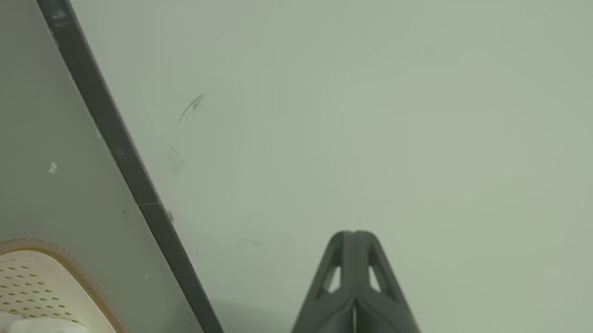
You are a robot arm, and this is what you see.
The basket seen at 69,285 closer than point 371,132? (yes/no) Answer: Yes
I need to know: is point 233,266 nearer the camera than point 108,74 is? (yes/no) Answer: No
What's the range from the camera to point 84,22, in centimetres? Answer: 58.5 centimeters
